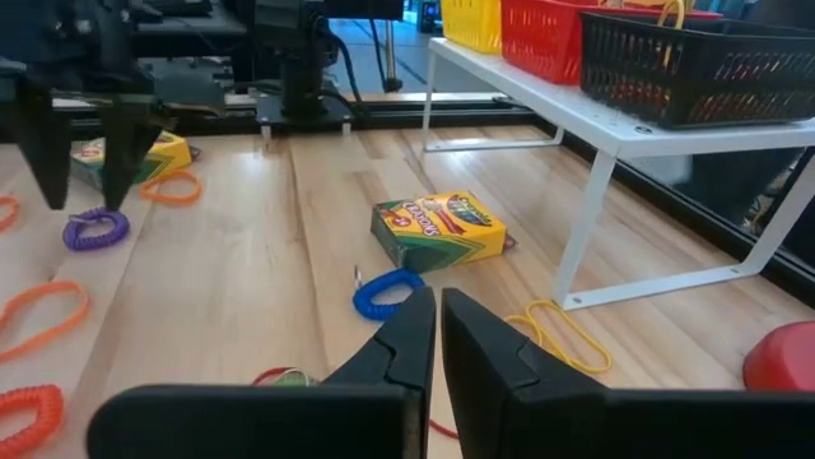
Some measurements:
The estimated depth of the yellow basket at 474,33 from the camera is 0.422 meters.
As for the black basket at 720,72 and the red basket at 541,26, the farther away is the red basket.
The depth of the green-and-yellow crayon box at 437,231 is 0.339 meters.
A straight line from the yellow basket at 474,33 to the red basket at 541,26 would be 0.108 meters long.
Lengthwise, the green-and-yellow crayon box at 437,231 comes in at around 0.106 meters.
